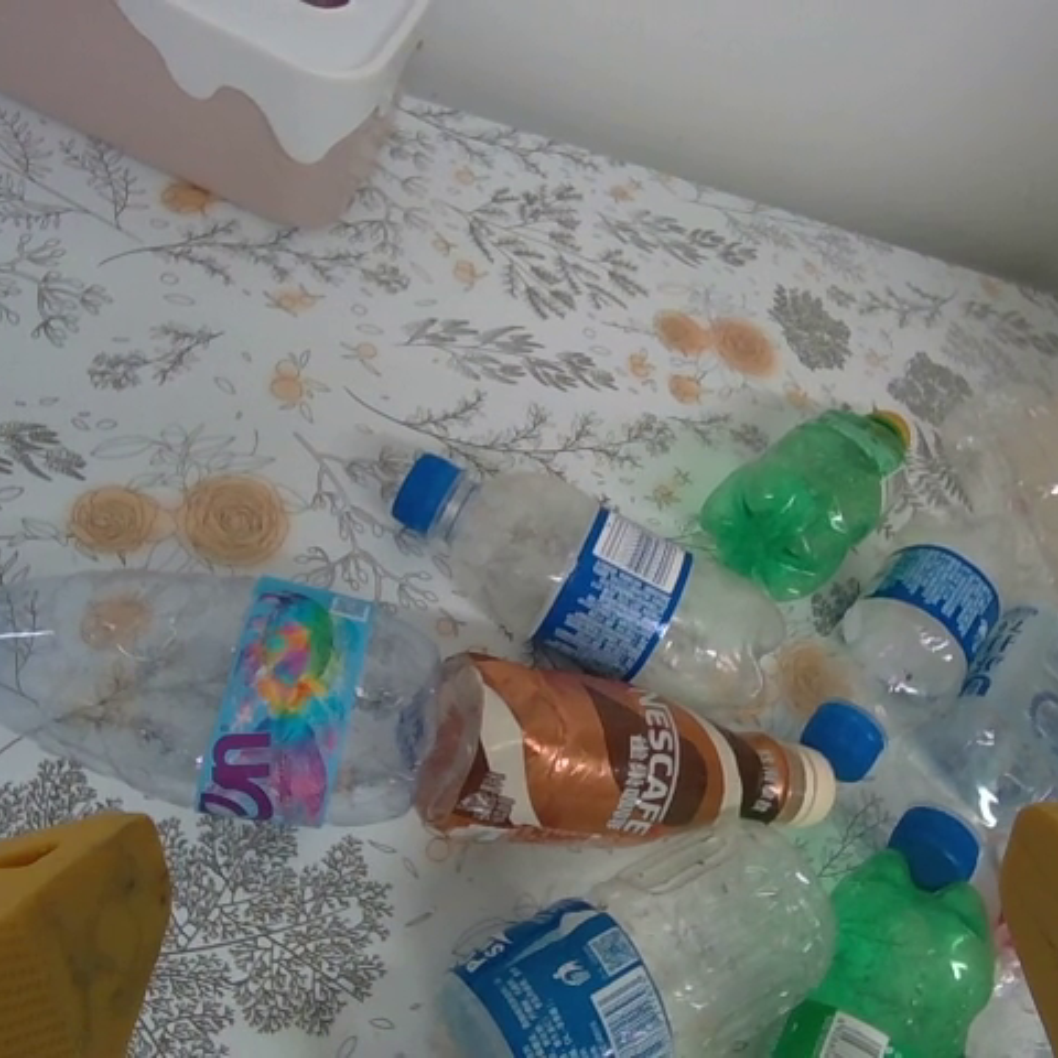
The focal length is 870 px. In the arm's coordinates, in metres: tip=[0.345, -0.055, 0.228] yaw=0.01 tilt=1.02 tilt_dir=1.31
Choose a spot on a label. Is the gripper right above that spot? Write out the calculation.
Label: pixel (274, 754)
Spot straight below the gripper: (315, 967)
Offset right in the image ≈ -0.025 m
Offset up in the image ≈ 0.053 m
Image right, in the arm's axes = (cos(yaw), sin(yaw)) = (cos(0.01), sin(0.01)) = (1.000, 0.010)
Image up, in the arm's axes = (-sin(yaw), cos(yaw)) = (-0.010, 1.000)
Move = offset right × image right + offset up × image up = -0.025 × (1.000, 0.010) + 0.053 × (-0.010, 1.000) = (-0.026, 0.053) m
New position = tip + move = (0.345, -0.055) + (-0.026, 0.053) = (0.319, -0.002) m
Distance to move = √((-0.026)² + 0.053²) = 0.059 m
Lined up (within 0.02 m)? 0.059 ≥ 0.02, so no
